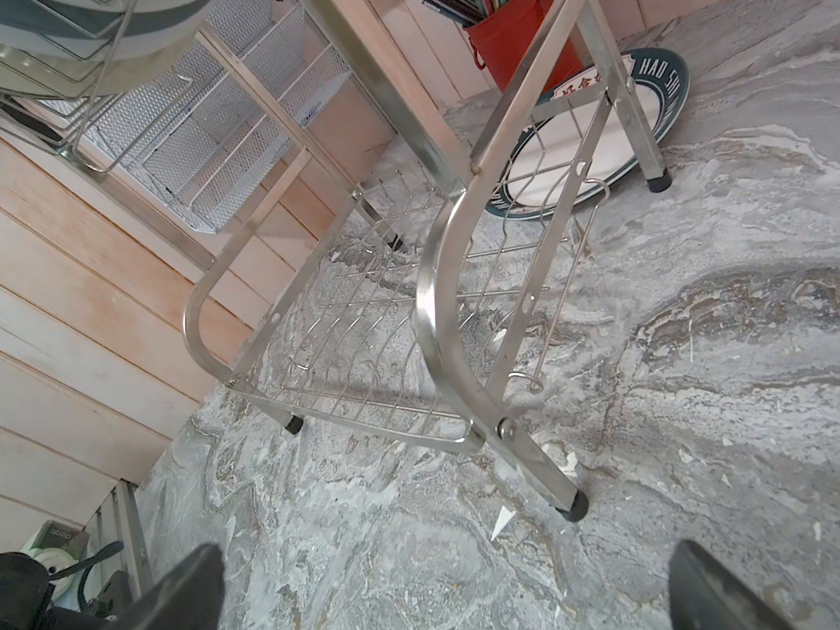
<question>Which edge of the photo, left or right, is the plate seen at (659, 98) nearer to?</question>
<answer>right</answer>
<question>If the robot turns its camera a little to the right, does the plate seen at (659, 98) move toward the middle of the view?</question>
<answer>yes</answer>
